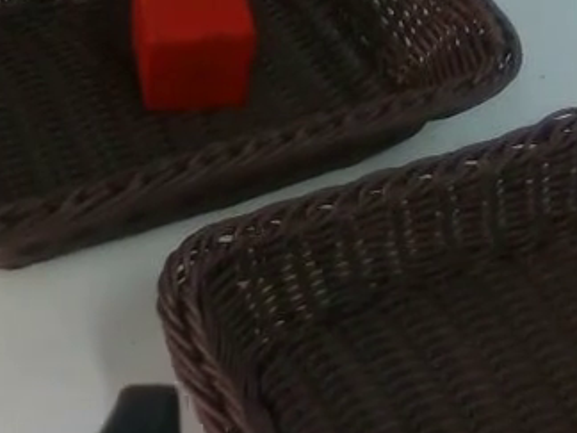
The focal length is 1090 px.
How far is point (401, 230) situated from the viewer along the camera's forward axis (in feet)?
1.537

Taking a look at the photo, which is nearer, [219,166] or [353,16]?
[219,166]

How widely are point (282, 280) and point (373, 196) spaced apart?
51 millimetres

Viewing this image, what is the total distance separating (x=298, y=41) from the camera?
559 mm

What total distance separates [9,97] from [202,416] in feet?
0.687

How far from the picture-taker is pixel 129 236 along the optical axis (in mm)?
493

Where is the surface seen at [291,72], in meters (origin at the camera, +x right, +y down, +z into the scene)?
(0.001, -0.072, 0.545)

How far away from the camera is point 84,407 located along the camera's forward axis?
447mm

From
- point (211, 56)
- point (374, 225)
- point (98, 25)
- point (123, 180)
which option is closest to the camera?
point (123, 180)

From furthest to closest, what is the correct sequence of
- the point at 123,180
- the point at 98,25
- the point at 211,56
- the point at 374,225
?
the point at 98,25 → the point at 211,56 → the point at 374,225 → the point at 123,180

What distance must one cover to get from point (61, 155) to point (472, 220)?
187 mm

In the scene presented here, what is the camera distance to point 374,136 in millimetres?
478

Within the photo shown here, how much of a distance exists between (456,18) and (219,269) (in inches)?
7.23

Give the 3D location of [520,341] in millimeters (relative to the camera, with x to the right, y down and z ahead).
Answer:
(98, 53, 479)

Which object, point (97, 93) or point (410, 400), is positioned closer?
point (410, 400)

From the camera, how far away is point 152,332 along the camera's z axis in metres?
0.470

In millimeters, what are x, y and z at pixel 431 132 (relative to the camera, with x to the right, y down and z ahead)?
(72, -42, 554)

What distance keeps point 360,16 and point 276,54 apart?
2.04 inches

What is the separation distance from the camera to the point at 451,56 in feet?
1.723

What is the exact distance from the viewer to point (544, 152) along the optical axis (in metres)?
0.479

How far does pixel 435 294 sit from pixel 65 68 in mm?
207

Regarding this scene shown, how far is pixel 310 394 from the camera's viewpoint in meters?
0.449

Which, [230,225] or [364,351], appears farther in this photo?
[364,351]
